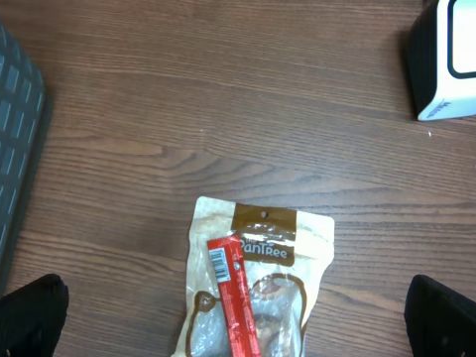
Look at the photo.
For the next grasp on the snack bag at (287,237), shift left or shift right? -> Looks like right.
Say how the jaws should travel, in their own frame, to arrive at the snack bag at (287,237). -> Move the gripper 2.3 in to the right, 5.2 in down and 8.2 in forward.
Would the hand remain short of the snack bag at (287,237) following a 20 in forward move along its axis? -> no
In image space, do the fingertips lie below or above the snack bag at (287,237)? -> The fingertips appear below the snack bag at (287,237) in the camera image.
